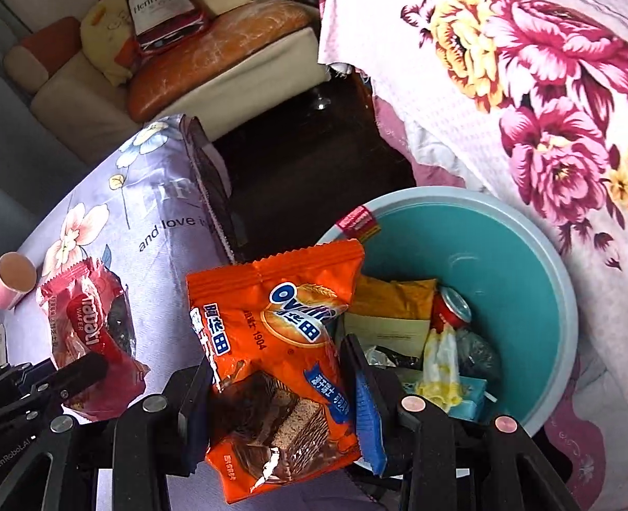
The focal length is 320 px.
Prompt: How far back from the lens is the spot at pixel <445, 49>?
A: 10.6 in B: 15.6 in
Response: A

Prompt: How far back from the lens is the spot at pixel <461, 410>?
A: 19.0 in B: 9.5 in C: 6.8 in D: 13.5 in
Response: B

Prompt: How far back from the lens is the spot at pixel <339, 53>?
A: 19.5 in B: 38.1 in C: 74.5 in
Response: A

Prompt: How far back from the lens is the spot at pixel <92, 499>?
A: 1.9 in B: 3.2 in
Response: A

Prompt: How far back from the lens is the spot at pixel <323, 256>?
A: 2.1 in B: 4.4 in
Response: B

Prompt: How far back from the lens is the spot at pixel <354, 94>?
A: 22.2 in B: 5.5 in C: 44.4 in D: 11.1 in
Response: C

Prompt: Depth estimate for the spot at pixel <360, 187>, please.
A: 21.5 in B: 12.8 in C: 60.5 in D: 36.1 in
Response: D

